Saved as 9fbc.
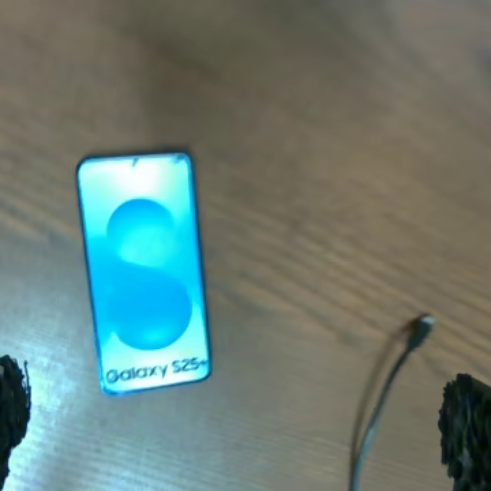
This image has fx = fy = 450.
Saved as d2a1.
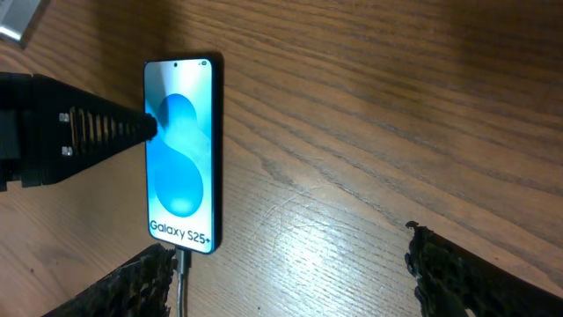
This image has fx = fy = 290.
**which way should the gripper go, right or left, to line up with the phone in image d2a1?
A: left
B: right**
A: left

